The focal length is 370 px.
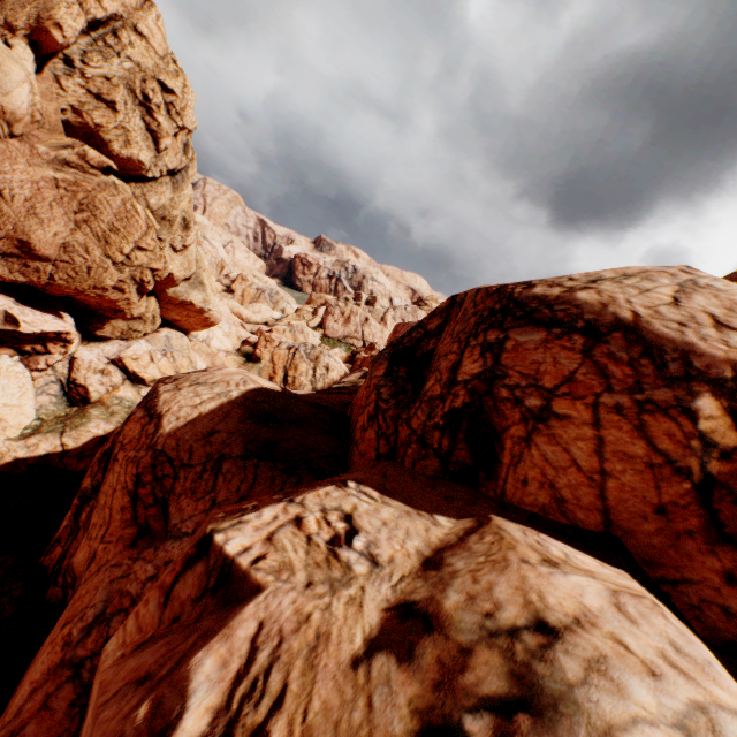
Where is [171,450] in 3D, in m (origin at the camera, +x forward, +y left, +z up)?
(13.45, 7.21, -3.00)

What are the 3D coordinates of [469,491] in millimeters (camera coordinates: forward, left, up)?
(8445, -2309, -2811)

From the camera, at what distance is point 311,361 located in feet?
151

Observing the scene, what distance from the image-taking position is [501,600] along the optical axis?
180 inches

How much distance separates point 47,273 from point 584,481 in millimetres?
31843

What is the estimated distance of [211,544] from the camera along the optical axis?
614 centimetres

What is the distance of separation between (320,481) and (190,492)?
566cm

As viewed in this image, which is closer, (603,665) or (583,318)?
(603,665)

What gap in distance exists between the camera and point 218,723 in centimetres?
366

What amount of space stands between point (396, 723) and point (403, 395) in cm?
954

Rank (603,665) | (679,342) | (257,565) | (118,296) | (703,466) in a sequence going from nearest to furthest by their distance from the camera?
1. (603,665)
2. (257,565)
3. (703,466)
4. (679,342)
5. (118,296)

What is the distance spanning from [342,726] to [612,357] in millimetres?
7459

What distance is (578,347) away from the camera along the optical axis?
793cm

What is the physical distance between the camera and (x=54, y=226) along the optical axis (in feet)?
76.0

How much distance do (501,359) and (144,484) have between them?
12.8m

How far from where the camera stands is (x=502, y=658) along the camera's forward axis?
151 inches

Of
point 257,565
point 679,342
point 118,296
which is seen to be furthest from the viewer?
point 118,296

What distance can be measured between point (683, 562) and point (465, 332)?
6403 millimetres

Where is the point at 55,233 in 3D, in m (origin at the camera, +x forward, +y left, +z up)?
(23.30, 19.77, 8.55)

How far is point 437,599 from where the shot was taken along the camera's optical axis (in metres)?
4.86

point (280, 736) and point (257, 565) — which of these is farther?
point (257, 565)

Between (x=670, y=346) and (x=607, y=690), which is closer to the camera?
(x=607, y=690)

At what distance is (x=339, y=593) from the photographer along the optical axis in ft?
16.7
